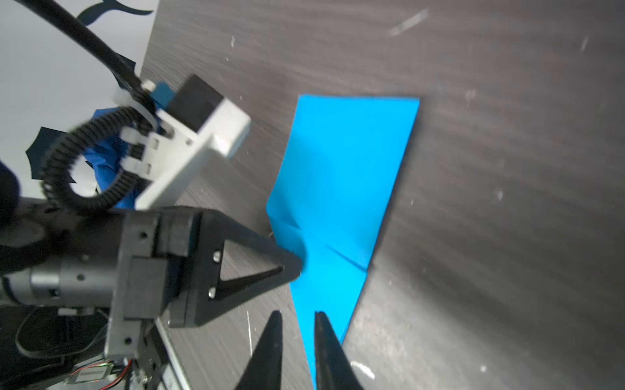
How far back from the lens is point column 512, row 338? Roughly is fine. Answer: Point column 512, row 338 appears at a camera distance of 10 cm.
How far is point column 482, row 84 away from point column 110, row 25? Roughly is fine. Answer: A straight line from point column 482, row 84 to point column 110, row 25 would be 56 cm long.
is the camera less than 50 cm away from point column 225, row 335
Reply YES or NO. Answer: YES
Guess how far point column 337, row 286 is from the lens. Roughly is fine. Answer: Point column 337, row 286 lies at roughly 16 cm from the camera.
